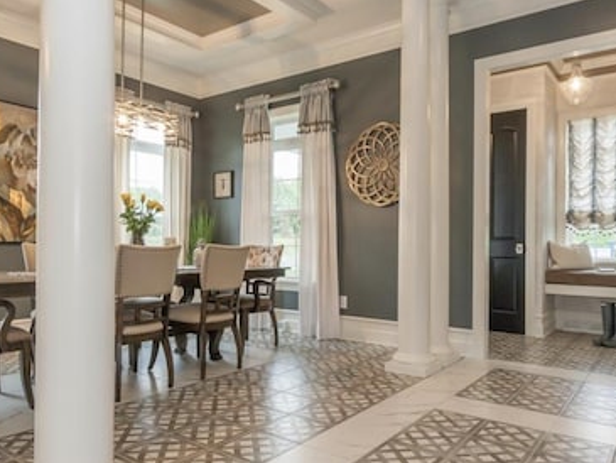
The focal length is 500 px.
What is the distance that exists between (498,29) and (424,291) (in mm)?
2361

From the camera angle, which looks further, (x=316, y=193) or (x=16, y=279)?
(x=316, y=193)

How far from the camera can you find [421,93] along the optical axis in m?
3.94

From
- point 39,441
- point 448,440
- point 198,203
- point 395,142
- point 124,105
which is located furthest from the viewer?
point 198,203

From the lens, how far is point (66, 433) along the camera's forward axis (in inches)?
61.3

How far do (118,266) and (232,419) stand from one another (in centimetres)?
114

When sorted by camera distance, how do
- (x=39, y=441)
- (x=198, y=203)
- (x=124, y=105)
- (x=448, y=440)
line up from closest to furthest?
(x=39, y=441), (x=448, y=440), (x=124, y=105), (x=198, y=203)

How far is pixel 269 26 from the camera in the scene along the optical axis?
190 inches

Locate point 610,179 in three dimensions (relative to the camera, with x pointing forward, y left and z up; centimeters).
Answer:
(612, -368, 62)

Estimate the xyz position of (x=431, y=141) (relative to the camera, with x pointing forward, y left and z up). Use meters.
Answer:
(4.08, -1.00, 0.73)

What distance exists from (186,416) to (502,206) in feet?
14.4

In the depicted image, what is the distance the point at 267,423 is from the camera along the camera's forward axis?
2.71 metres

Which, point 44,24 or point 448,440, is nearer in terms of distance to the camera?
point 44,24

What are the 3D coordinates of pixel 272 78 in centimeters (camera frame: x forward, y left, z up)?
(585, 41, 177)

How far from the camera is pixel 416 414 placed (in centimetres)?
288

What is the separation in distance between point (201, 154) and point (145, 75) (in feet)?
3.80

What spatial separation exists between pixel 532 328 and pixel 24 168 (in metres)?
5.43

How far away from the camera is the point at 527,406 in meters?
3.04

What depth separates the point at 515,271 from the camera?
223 inches

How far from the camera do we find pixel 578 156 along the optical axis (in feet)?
20.7

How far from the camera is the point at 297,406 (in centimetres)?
300

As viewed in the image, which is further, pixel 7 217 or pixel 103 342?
pixel 7 217

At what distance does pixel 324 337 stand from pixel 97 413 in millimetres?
3651
